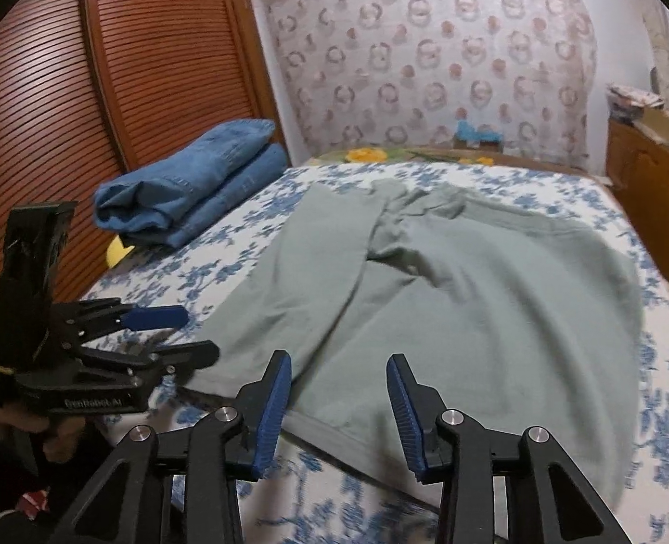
Question: please estimate depth for the point at 256,206
Answer: about 39.6 centimeters

Question: please estimate depth for the pants at 467,300
Answer: about 18.4 centimeters

Question: please estimate depth for the point at 513,136
Answer: about 157.4 centimeters

Question: please estimate depth for the point at 380,72
Answer: about 169.6 centimeters

Question: please estimate depth for the point at 434,491
Answer: about 10.2 centimeters

Question: please estimate depth for the point at 333,462
Answer: about 12.5 centimeters

